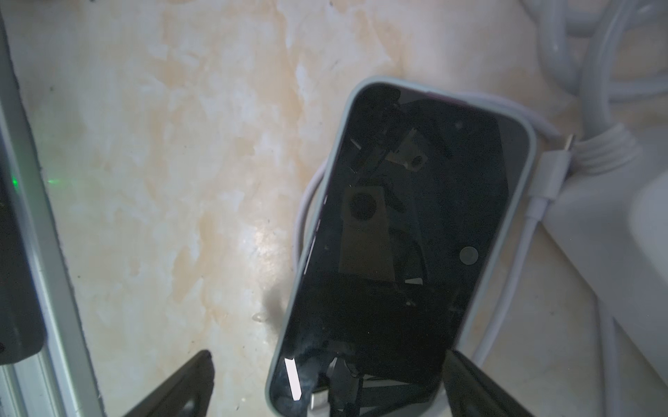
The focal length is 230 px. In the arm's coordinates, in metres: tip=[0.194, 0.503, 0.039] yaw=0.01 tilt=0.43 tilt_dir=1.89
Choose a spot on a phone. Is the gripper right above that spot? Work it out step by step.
Phone: at (404, 235)
Where the gripper would land: (335, 337)
Offset right in the picture ≈ 0.029 m
Offset up in the picture ≈ 0.045 m
Picture right, in the arm's axes = (cos(yaw), sin(yaw)) = (cos(0.01), sin(0.01)) = (1.000, 0.010)
Picture up, in the arm's axes = (-sin(yaw), cos(yaw)) = (-0.010, 1.000)
Move = offset right · picture right + offset up · picture up = 0.029 · (1.000, 0.010) + 0.045 · (-0.010, 1.000) = (0.029, 0.045) m
New position = tip + move = (0.194, 0.503) + (0.029, 0.045) = (0.223, 0.548) m
Length of the move = √(0.029² + 0.045²) = 0.054 m
Lined up (within 0.02 m)? 0.054 ≥ 0.02, so no
